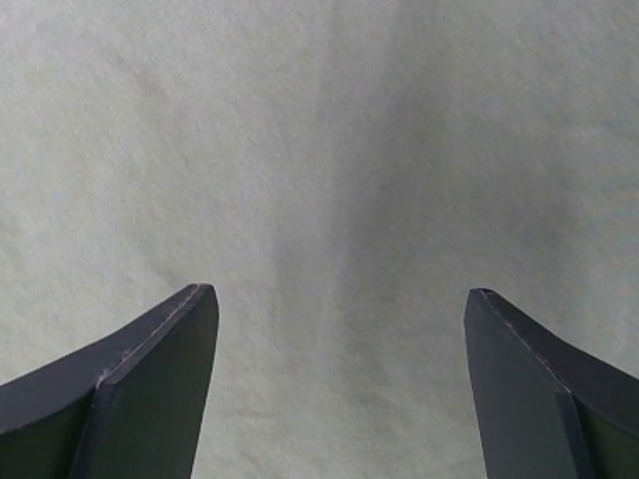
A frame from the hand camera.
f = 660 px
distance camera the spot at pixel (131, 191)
210 mm
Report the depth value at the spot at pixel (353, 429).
186 mm
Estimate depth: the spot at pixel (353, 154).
181 mm
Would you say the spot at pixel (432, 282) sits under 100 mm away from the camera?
Nope
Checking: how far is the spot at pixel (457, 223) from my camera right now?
171 mm
